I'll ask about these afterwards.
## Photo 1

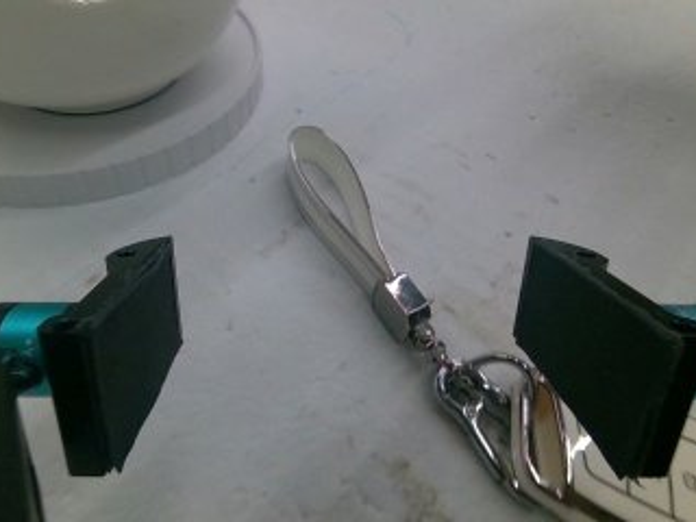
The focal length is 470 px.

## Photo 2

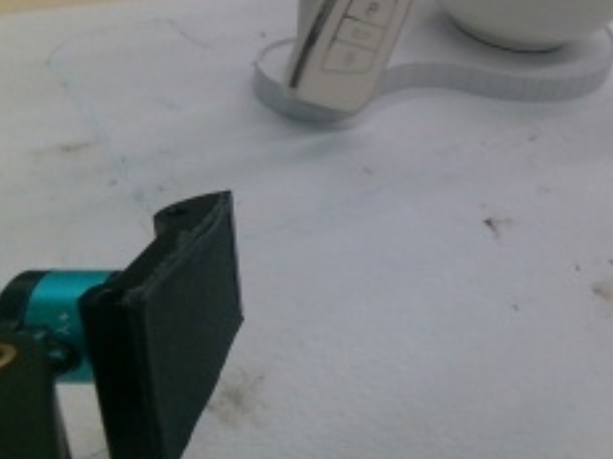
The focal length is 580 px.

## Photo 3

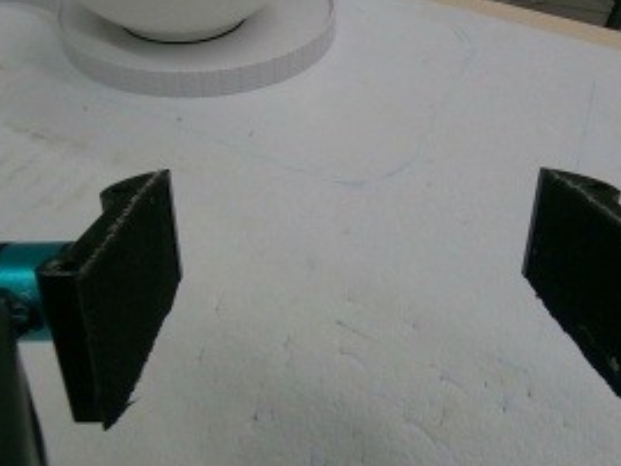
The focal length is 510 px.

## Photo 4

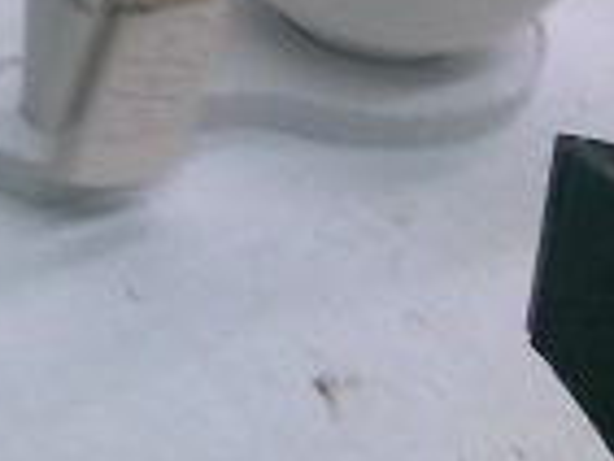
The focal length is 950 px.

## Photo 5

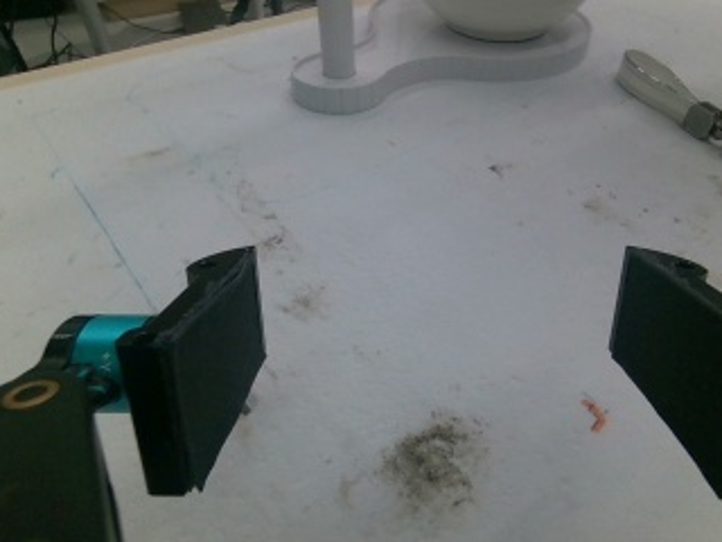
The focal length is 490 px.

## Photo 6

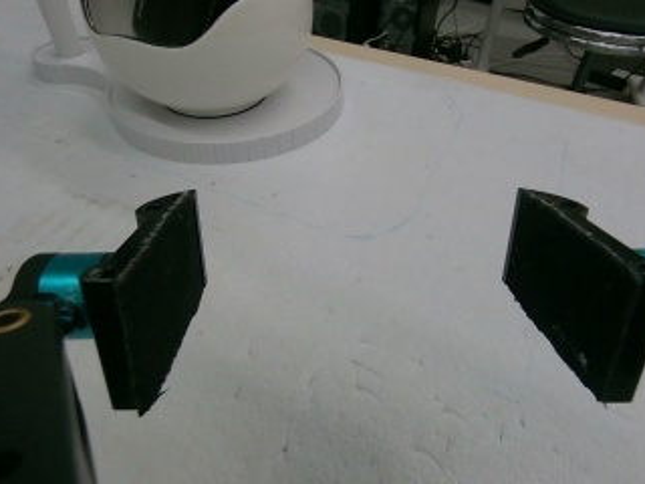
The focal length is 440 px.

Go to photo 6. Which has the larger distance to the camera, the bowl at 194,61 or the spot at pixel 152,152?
the spot at pixel 152,152
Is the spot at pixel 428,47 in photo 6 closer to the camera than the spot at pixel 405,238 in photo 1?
no
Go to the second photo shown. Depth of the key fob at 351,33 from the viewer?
246 mm
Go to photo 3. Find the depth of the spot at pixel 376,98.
267 mm
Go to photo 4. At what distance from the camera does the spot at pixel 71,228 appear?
275 mm
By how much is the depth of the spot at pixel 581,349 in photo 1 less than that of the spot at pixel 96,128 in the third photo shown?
157 mm
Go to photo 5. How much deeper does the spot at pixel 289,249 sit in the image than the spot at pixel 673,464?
71 mm
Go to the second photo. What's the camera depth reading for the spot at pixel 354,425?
171 mm
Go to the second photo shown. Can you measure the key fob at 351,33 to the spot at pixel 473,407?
160 mm
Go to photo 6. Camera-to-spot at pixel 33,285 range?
82 mm
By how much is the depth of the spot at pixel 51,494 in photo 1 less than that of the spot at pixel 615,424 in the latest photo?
49 mm
